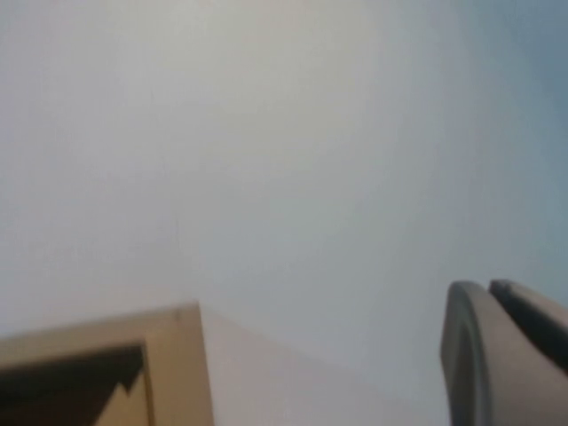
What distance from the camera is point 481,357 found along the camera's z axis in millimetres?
65

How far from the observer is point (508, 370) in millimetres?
60

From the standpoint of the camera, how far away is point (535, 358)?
0.220 feet

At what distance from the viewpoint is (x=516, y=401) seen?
4.6 centimetres

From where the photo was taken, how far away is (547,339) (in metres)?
0.08

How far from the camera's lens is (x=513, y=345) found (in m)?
0.07

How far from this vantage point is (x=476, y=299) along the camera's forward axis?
0.318 ft
